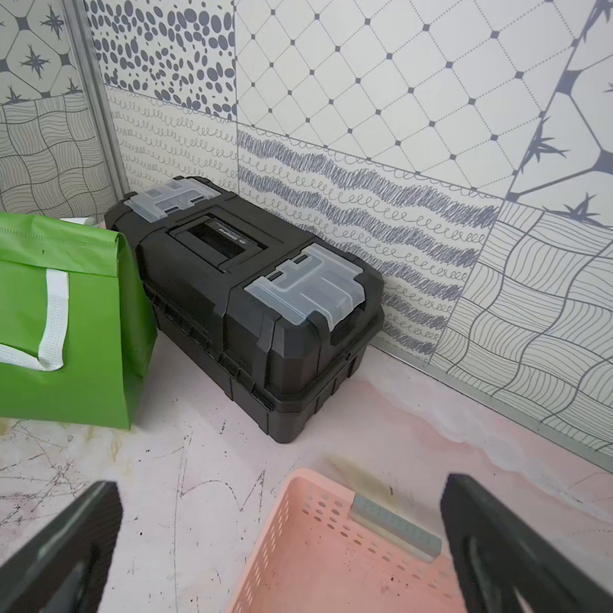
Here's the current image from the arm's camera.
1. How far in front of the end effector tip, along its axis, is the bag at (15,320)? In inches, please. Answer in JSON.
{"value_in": 9.3}
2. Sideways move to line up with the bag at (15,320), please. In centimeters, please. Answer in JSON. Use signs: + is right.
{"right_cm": -26.8}
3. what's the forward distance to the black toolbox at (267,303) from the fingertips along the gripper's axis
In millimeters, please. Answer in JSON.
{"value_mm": 268}
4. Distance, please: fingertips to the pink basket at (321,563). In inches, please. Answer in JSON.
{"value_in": 13.3}
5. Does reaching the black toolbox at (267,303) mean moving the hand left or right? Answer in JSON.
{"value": "left"}
